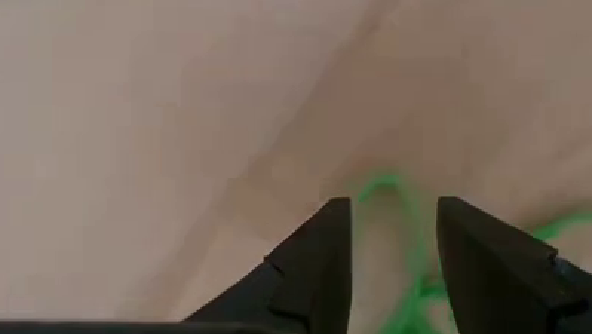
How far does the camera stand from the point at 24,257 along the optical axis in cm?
14.3

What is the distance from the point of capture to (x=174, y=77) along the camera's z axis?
5.03 inches

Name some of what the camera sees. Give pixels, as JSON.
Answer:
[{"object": "bands", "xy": [390, 321]}]

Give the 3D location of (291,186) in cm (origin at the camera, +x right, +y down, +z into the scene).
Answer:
(-0.1, 0.5, 13.1)

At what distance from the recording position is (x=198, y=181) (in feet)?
0.44

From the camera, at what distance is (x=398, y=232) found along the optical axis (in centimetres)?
13.1

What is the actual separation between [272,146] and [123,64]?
4.4 centimetres

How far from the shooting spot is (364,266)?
0.13 metres

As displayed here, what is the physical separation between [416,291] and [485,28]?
73mm

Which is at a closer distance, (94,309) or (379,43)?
(379,43)

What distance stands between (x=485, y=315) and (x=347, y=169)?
0.06m

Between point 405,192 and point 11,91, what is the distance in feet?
0.35

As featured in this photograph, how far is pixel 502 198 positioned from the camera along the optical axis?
12.6 centimetres

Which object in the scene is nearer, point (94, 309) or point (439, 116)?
point (439, 116)

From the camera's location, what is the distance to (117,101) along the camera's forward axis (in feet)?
0.43

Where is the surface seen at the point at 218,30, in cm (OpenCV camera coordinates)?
(-1.9, -3.5, 12.4)

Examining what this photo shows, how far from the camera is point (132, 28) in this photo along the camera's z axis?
0.13 meters
